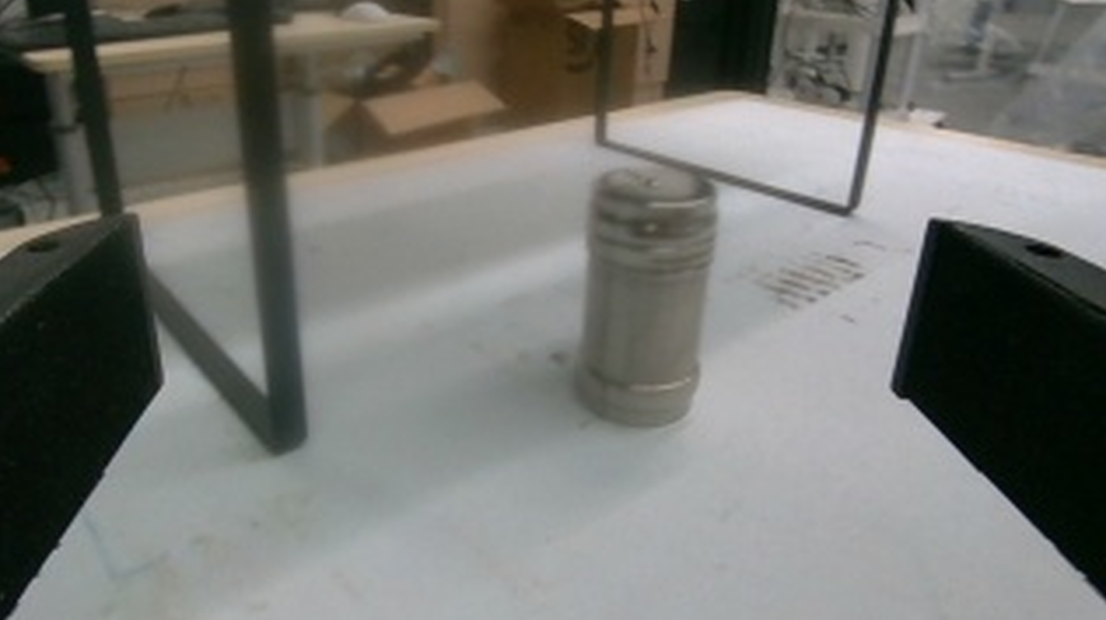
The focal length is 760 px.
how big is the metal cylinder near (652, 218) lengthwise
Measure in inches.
roughly 3.4 in
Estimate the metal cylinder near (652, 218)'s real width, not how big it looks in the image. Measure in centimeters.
roughly 3.6 cm
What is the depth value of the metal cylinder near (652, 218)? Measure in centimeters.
roughly 23.0 cm
